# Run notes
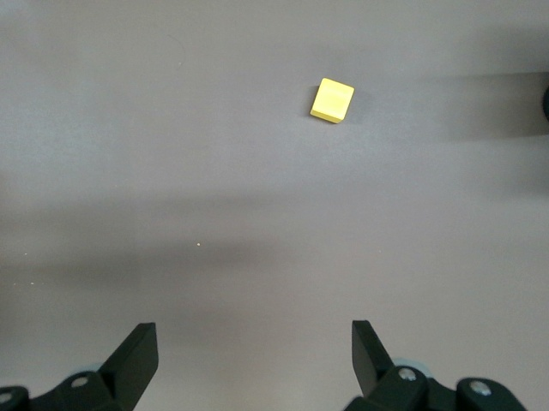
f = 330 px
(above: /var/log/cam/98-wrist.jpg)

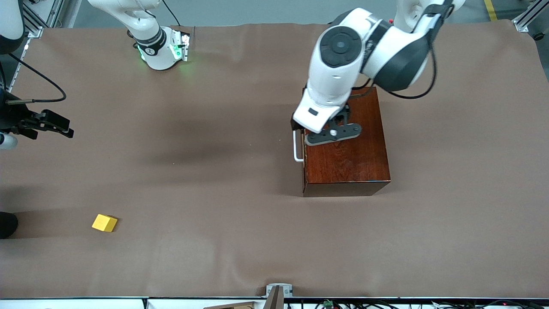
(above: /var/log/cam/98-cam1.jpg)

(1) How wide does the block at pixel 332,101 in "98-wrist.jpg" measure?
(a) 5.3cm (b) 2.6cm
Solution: (a)
